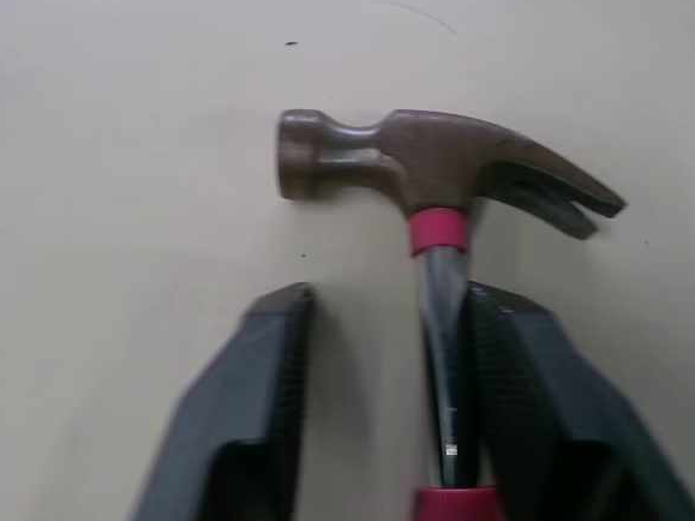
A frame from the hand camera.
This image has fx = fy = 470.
Query: The hammer at (437,167) to the point at (376,397), how far? Answer in cm. Return JSON.
Result: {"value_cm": 4.9}
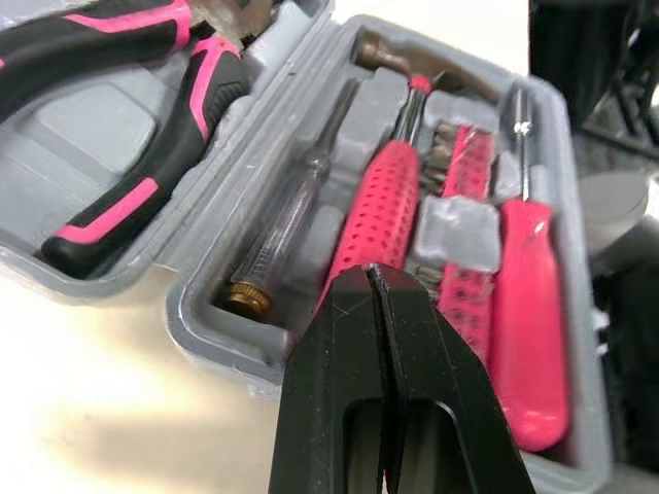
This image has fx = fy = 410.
Query: The point at (68,176) to the point at (32,58), how far? Answer in cm. Return JSON.
Result: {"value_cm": 3.3}
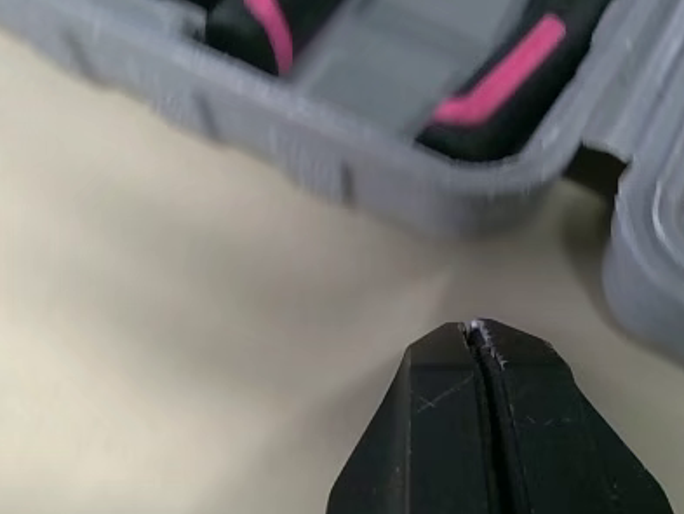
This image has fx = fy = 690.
Query: The hinge at (481,333) to the point at (390,140), how far? Answer in cm. Return JSON.
Result: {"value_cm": 3.0}
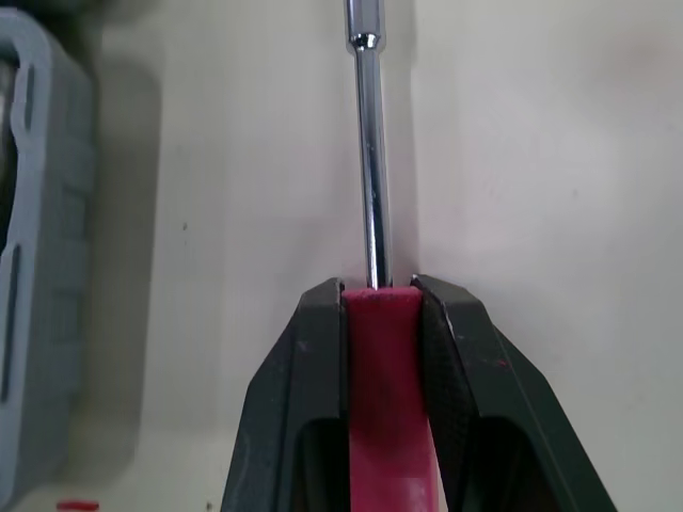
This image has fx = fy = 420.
Query: The point at (296,315) to the steel shaft at (370,160), how far? Answer in cm. Return JSON.
Result: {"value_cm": 4.2}
